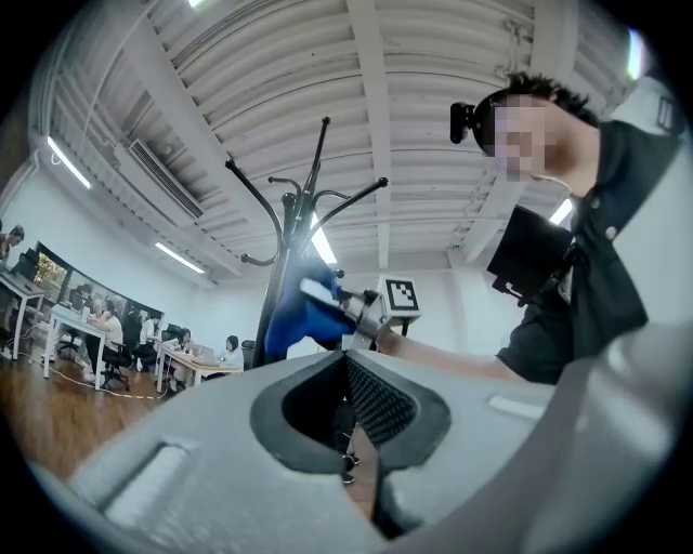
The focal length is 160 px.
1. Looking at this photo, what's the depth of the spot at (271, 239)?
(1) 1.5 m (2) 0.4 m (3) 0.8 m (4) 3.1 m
4
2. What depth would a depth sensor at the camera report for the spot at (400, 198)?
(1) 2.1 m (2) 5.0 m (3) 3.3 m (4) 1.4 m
1
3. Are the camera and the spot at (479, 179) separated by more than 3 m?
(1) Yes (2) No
2
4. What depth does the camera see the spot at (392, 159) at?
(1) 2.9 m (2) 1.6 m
2
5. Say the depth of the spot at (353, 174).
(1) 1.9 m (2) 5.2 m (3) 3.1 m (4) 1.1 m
1
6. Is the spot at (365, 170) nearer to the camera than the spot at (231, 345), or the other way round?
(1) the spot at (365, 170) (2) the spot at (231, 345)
1
